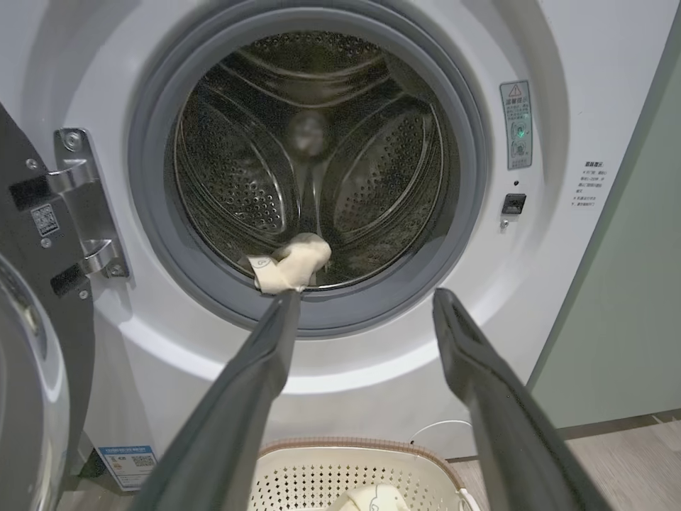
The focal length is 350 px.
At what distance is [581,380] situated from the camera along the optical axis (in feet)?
1.639

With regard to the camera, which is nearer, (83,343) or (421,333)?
(83,343)

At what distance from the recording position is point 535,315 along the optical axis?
16.31 inches

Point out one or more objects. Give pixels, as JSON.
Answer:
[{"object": "steel drum", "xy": [375, 163]}]

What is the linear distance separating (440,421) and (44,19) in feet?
2.001

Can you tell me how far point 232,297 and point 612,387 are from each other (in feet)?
1.952

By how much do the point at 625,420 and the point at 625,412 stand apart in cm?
16.5

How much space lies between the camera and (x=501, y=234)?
0.369m

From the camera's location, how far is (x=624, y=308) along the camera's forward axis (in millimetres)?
426

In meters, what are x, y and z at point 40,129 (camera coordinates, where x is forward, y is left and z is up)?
(0.276, 0.235, 0.099)

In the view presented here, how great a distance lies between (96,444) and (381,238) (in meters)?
0.466

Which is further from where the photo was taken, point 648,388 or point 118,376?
point 648,388

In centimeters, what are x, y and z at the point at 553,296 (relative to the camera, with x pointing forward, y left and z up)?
(40.0, -25.6, -5.0)

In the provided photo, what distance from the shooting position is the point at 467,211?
34.9 centimetres

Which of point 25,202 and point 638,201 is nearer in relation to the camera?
point 25,202

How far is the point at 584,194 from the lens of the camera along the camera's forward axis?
0.329 meters

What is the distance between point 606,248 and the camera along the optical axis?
1.215 ft

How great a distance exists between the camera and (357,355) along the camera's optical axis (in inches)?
17.72
